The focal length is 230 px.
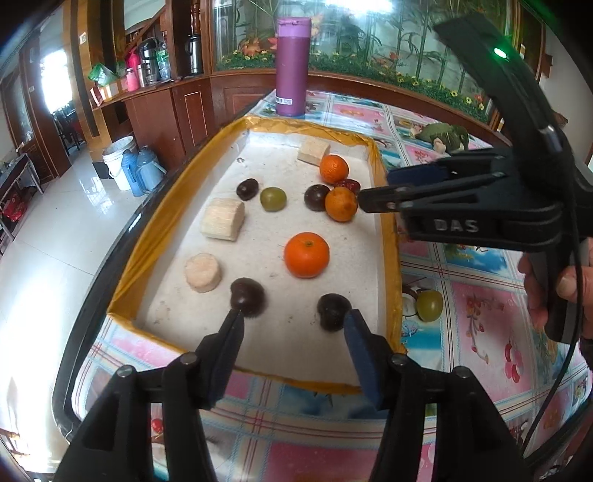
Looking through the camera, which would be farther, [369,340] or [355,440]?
[355,440]

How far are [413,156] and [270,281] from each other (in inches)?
13.40

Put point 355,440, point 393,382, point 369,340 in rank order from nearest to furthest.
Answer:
point 393,382, point 369,340, point 355,440

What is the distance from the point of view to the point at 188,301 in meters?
0.163

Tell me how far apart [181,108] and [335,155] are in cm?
132.4

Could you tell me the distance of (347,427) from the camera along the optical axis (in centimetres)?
11.3

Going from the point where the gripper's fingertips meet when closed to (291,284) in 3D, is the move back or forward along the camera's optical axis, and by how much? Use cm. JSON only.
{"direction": "forward", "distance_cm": 4.8}

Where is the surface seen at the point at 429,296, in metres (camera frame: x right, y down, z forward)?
(0.109, 0.032, 0.155)

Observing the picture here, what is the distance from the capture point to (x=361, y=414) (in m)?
0.119

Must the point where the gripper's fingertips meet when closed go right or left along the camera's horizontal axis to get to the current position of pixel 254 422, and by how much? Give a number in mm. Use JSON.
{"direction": "left", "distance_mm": 24}

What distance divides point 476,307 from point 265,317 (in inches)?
7.99

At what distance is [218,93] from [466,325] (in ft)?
4.976

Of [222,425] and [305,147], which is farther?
[305,147]

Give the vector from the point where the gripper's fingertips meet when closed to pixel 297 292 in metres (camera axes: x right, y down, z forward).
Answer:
(0.004, -0.006, 0.043)

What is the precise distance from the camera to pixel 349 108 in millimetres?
440

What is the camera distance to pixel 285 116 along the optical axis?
0.401 m

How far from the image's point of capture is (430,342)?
0.151 meters

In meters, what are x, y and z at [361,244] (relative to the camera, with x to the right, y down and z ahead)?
(0.063, -0.010, 0.204)

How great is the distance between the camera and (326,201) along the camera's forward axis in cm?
20.9

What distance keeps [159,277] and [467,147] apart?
1.929 feet

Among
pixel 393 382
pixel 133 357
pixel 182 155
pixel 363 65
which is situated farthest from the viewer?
pixel 182 155

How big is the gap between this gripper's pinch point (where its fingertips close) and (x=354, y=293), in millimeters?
66

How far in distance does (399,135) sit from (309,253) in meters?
0.391

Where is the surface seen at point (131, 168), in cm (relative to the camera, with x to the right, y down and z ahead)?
(-109.4, -59.1, 117.9)

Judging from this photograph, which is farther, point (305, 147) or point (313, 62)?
point (313, 62)

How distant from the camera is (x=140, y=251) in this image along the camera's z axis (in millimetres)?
142

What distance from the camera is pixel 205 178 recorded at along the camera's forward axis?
22.0 centimetres
